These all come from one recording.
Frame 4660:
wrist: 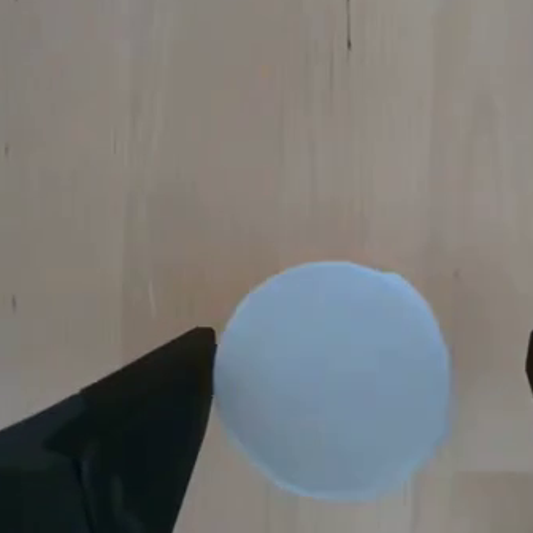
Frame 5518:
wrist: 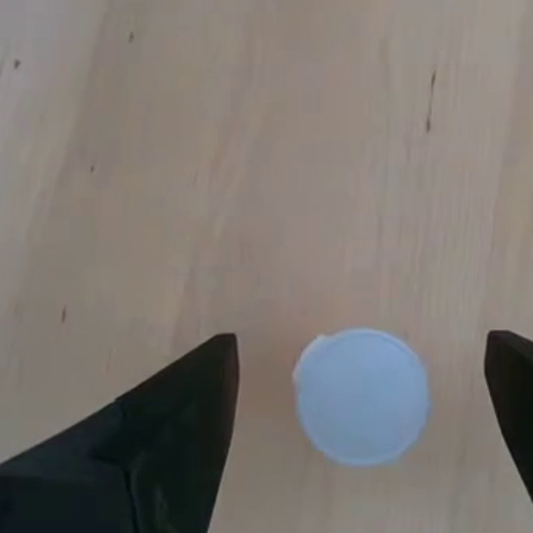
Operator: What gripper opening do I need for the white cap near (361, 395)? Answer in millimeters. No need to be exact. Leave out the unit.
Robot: 26
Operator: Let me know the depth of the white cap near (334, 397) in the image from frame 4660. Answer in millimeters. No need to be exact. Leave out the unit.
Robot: 94
